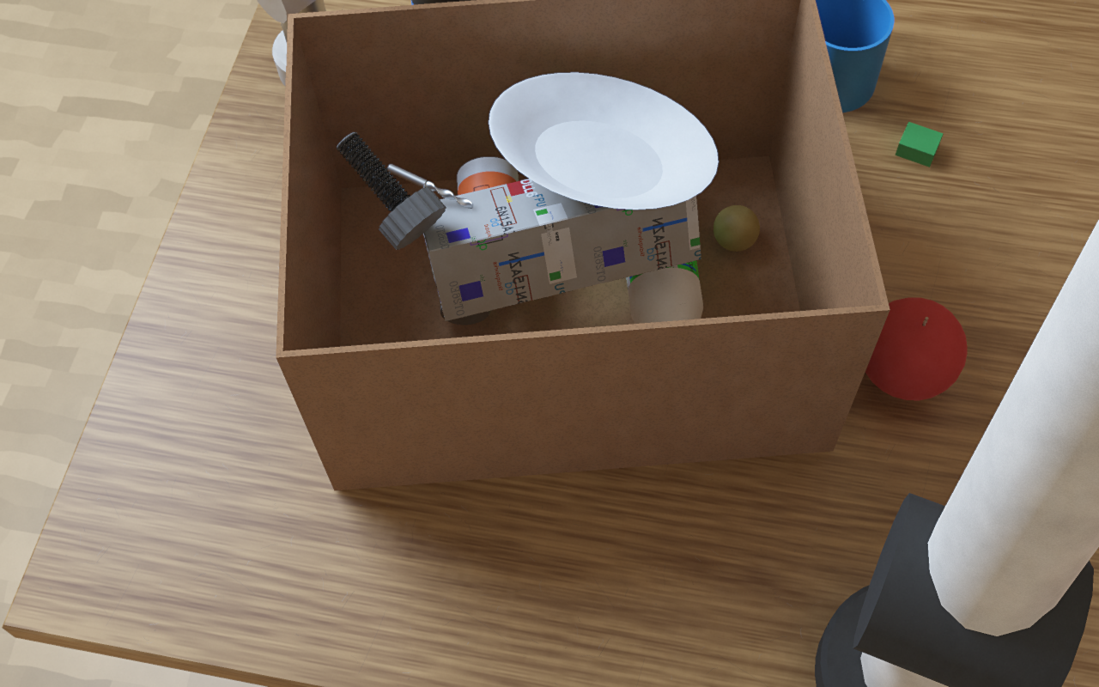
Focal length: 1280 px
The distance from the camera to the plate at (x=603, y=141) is 98.1 centimeters.
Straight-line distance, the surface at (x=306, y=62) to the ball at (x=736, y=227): 37.9 centimeters.
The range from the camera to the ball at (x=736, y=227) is 108.5 centimeters.
